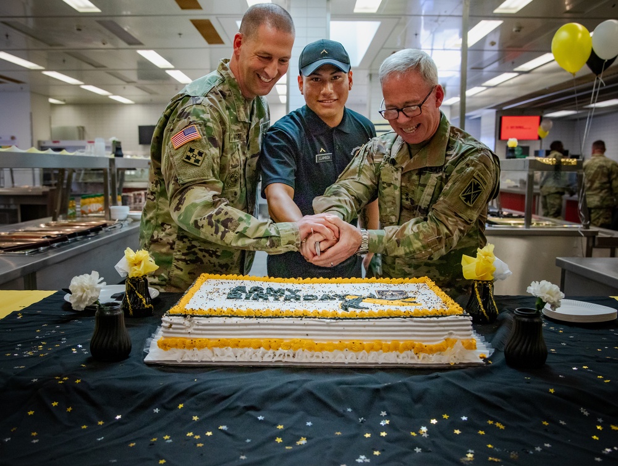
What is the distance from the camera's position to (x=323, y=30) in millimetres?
4887

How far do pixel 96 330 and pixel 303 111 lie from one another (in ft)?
4.66

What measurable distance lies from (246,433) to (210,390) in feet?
0.57

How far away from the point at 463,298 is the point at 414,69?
0.89 metres

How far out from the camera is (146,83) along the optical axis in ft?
39.5

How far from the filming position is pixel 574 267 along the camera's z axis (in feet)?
8.96

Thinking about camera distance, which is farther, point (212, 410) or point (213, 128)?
point (213, 128)

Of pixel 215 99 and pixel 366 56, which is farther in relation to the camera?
pixel 366 56

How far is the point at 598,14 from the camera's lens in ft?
22.0

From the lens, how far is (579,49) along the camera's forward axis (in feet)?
14.4

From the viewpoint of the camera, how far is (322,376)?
1.19m

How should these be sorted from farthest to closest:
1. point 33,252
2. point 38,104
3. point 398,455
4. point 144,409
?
point 38,104, point 33,252, point 144,409, point 398,455

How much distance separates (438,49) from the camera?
8.80m

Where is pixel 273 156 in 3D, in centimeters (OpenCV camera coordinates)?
(-17, -36, 220)

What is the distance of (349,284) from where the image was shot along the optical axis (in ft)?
5.57

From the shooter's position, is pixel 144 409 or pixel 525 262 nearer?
pixel 144 409

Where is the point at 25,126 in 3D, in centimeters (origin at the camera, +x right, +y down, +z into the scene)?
(-809, -304, 1341)

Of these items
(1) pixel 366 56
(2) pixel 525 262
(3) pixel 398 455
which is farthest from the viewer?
(1) pixel 366 56

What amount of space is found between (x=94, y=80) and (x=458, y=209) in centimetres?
1195

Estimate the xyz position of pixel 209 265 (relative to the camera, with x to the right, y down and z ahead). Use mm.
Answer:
(-446, 146, 2105)

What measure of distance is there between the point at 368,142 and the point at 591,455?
5.40ft

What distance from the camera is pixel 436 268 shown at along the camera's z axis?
2049 millimetres

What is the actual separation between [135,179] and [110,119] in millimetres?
9459
